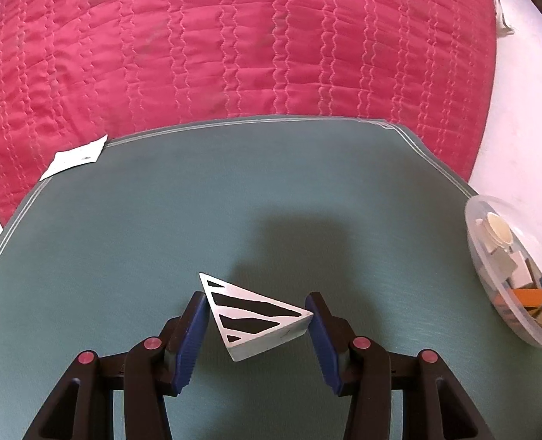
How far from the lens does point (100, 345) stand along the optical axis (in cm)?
11.7

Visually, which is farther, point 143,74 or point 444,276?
point 143,74

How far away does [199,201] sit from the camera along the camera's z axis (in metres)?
0.24

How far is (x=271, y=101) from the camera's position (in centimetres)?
45.1

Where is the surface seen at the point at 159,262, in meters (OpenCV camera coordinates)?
(-0.091, 0.033, 0.177)

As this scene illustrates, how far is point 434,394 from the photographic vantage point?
44 mm

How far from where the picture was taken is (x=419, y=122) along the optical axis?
0.52 metres

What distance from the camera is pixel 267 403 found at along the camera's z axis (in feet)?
0.34

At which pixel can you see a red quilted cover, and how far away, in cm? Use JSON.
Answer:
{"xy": [219, 40], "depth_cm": 35.5}

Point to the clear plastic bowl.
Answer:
(469, 226)

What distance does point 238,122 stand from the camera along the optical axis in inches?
16.86

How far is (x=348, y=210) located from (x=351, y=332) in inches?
6.51

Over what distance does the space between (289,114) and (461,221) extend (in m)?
0.38

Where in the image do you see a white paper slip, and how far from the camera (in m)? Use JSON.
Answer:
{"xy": [76, 156], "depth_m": 0.342}

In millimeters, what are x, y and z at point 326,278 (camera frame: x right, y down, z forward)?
(42, 43, 170)

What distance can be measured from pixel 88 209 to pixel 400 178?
1.328 feet

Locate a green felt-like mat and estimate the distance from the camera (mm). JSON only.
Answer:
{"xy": [219, 195], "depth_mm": 245}

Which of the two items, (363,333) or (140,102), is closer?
(363,333)

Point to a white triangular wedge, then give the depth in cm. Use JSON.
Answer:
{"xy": [258, 319], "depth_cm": 9.6}

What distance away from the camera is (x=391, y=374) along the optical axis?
6.1 centimetres

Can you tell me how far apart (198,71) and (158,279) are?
405 millimetres

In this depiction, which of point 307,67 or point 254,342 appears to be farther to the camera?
point 307,67
